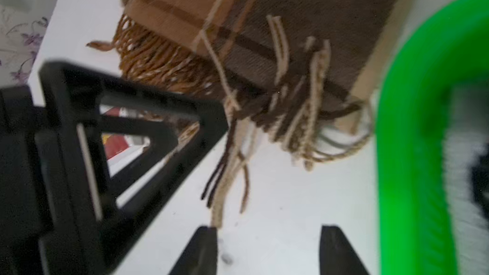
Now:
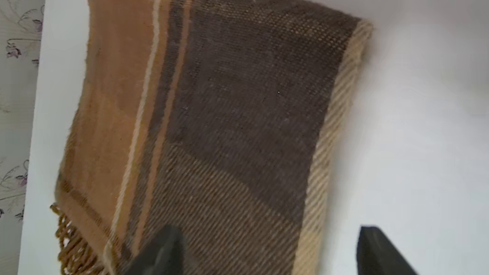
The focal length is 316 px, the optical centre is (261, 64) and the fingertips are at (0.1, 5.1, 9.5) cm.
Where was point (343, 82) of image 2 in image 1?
out of view
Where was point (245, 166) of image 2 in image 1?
out of view
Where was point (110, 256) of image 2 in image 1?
[204, 39]
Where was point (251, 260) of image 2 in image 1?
[354, 15]
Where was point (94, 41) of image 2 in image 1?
out of view
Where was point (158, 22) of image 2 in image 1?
out of view
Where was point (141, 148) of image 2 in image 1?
out of view
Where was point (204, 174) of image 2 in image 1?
out of view
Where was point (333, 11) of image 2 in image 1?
out of view
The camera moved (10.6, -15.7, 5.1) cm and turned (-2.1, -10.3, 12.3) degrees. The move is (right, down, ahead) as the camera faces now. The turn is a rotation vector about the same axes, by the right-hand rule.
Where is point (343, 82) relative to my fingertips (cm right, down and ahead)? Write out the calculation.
Match in image 1: out of view, so can't triangulate
Depth by eye ≈ 14.3 cm
Right of the camera = (x − centre x) × depth / focal length = (343 − 261) × 14.3 / 316 = 3.7 cm
Down from the camera = (y − centre y) × depth / focal length = (82 − 64) × 14.3 / 316 = 0.8 cm
Offset = (right, down, depth) − fingertips = (3.7, 0.8, 14.3) − (0.1, 5.1, 9.5) = (3.6, -4.3, 4.8) cm
Is that point where the fingertips would close? no
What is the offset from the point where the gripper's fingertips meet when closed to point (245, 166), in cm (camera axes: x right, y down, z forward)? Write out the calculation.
Match in image 1: out of view, so can't triangulate
Depth by eye ≈ 17.0 cm
Right of the camera ≈ -0.9 cm
Down from the camera ≈ 5.2 cm
Offset = (right, down, depth) − fingertips = (-0.9, 5.2, 17.0) − (0.1, 5.1, 9.5) = (-1.0, 0.1, 7.5) cm
Is that point where the fingertips would close? no
